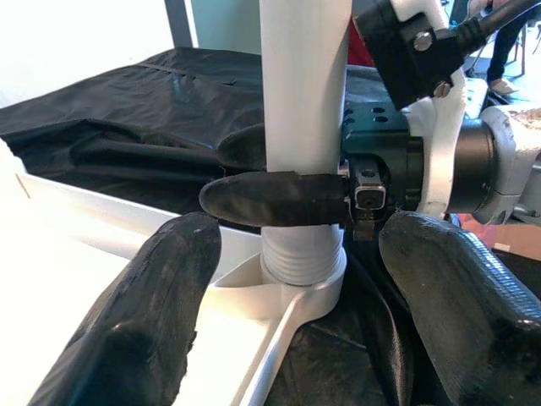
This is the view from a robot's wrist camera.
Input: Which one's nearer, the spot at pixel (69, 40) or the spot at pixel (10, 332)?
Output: spot at pixel (10, 332)
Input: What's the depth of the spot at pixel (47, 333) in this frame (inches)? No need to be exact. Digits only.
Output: 8
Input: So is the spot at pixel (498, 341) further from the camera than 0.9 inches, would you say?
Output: Yes.
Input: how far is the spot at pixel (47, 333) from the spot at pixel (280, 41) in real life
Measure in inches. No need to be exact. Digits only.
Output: 8
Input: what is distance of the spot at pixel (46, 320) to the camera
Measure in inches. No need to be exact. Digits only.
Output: 8
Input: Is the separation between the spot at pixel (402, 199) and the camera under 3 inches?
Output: No.
